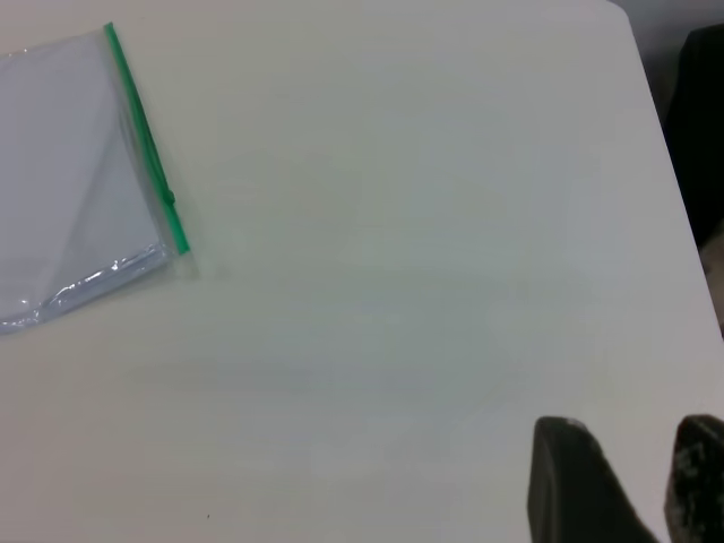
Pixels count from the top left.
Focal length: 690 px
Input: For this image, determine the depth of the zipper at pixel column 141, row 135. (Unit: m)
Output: Approx. 0.600 m
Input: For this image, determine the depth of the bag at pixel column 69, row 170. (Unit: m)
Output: Approx. 0.582 m
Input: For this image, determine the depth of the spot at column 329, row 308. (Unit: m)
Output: Approx. 0.533 m
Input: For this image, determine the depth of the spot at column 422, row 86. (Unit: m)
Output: Approx. 0.649 m
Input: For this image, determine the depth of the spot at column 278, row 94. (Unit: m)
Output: Approx. 0.639 m
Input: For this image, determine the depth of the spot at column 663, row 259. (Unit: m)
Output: Approx. 0.559 m
